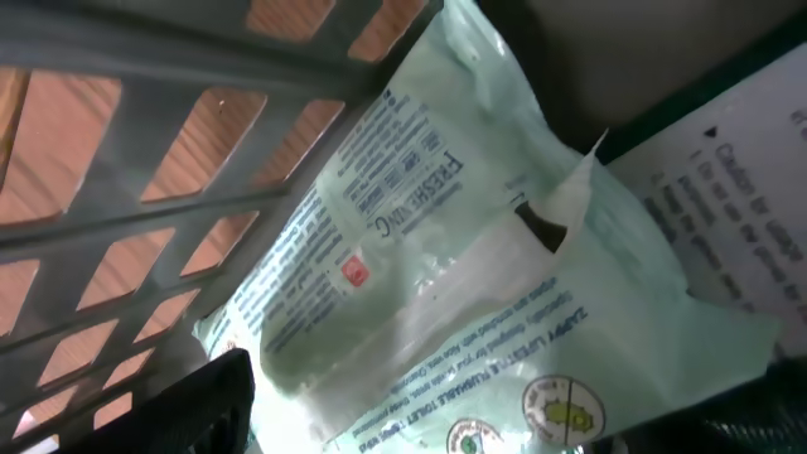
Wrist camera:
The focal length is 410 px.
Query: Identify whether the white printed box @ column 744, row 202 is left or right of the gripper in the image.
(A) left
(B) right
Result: (B) right
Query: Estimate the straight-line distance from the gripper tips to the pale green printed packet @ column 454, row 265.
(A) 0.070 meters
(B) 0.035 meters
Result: (B) 0.035 meters
